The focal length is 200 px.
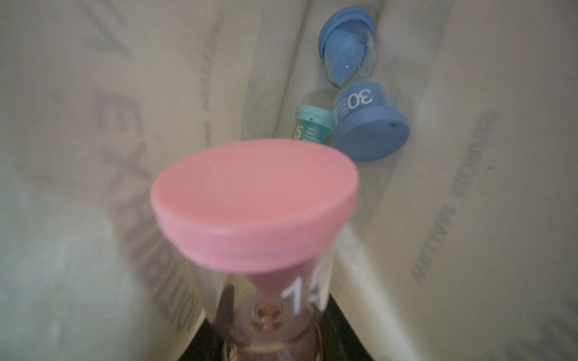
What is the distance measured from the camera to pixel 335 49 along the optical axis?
17.6 centimetres

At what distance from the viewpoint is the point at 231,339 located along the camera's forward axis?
63 mm

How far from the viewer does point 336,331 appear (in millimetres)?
64

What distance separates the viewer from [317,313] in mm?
67

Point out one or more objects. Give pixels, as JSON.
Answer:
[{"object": "blue hourglass", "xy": [369, 131]}, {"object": "pink hourglass", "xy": [255, 200]}]

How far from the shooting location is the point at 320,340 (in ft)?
0.21
